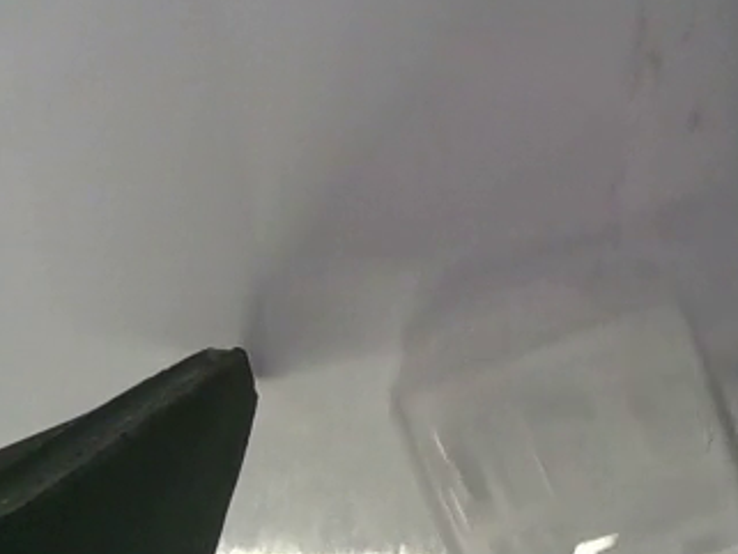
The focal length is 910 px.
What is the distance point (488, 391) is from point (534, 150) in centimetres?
4.2

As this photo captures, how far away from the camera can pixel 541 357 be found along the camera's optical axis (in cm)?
14.8

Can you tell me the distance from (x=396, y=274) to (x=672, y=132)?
4.9cm

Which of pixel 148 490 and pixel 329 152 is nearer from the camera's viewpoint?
pixel 148 490

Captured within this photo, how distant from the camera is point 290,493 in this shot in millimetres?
163

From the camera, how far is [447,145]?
140 mm

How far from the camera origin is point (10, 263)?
0.16 metres

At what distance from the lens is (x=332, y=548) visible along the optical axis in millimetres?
166

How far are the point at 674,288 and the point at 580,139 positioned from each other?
29 mm

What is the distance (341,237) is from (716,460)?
0.244 feet

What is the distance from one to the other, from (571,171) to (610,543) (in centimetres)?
6.8

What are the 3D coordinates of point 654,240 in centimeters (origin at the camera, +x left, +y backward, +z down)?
(-4.5, -13.9, -0.6)

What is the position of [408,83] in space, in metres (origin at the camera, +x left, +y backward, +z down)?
(-0.006, -0.138, -0.029)

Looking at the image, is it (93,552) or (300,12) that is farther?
(300,12)

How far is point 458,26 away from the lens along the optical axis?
134 millimetres

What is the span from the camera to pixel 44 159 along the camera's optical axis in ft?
0.49

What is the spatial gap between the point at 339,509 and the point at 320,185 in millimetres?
58

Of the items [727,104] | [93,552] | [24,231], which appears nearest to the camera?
[93,552]

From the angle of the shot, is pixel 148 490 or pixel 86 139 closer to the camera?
pixel 148 490

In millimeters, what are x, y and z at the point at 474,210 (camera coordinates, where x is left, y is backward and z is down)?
(-17, -142, -11)

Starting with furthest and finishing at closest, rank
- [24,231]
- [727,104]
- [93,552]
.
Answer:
[24,231], [727,104], [93,552]

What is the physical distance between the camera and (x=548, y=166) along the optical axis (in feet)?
0.45

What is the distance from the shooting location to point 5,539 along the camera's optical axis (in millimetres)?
84
